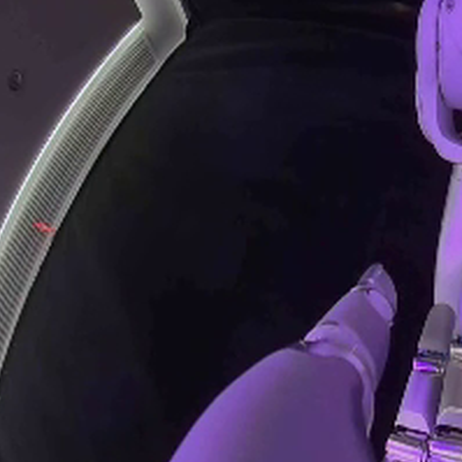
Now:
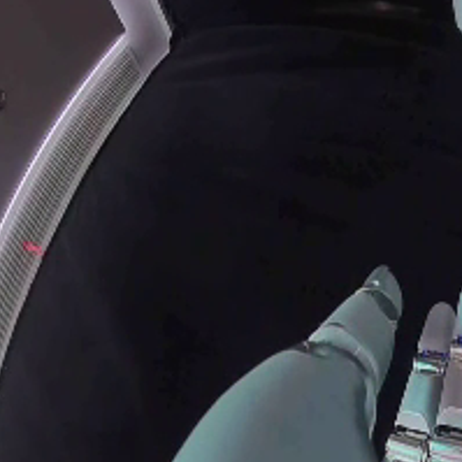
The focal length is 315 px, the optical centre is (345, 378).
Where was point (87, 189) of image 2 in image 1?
[98, 172]
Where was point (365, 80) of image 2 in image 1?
[377, 81]
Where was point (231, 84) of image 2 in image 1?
[244, 77]
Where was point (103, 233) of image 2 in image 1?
[114, 217]
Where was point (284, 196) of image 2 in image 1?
[294, 192]
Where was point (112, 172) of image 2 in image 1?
[124, 157]
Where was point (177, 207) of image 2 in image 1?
[189, 196]
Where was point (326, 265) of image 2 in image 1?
[332, 262]
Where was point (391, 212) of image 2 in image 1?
[397, 214]
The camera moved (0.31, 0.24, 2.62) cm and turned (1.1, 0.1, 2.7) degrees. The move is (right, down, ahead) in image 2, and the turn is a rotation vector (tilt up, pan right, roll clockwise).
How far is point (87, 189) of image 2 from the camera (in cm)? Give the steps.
Same point in image 1: (98, 172)
Lens distortion: too large to triangulate
Estimated depth ~ 91.2 cm
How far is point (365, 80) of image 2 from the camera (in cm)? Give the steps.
Same point in image 1: (377, 81)
Lens distortion: too large to triangulate
Estimated depth ~ 78.2 cm
